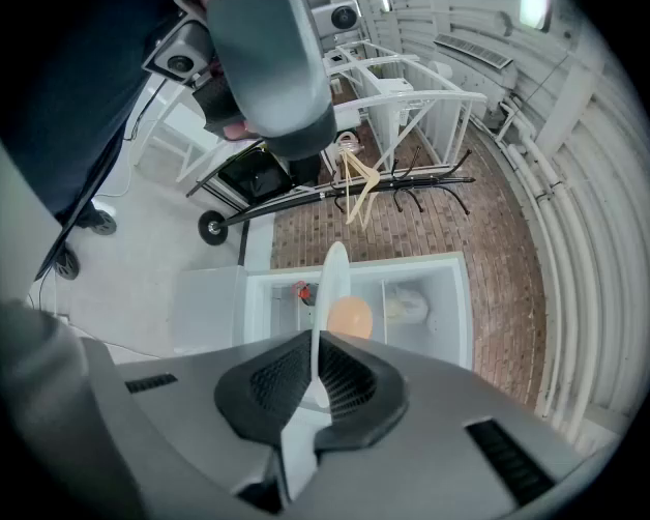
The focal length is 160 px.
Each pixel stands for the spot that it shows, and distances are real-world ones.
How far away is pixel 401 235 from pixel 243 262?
1.342 m

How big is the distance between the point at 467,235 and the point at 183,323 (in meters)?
1.819

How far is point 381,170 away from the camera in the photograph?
3.541 feet

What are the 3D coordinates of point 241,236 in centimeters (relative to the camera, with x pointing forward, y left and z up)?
(142.1, 82.0, 22.7)

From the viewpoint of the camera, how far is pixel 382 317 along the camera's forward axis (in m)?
0.828

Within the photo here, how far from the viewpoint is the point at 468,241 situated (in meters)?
0.868

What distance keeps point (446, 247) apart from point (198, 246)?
1791 millimetres

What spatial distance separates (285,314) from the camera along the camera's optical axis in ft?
2.277

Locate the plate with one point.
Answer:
(331,280)

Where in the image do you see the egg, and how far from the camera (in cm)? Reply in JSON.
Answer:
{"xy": [350, 316], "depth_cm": 13.4}

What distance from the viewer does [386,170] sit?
3.516 feet

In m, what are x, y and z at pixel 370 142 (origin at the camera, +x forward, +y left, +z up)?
(1.276, -0.442, 1.142)

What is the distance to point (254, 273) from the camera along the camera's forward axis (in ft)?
2.131

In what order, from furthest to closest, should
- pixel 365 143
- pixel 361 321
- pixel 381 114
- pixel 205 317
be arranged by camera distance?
pixel 365 143
pixel 381 114
pixel 205 317
pixel 361 321

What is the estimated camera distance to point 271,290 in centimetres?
73.6

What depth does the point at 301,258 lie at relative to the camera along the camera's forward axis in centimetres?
123.4

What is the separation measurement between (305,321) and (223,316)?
1.221 ft

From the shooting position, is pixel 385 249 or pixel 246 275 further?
pixel 385 249

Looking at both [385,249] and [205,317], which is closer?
[205,317]
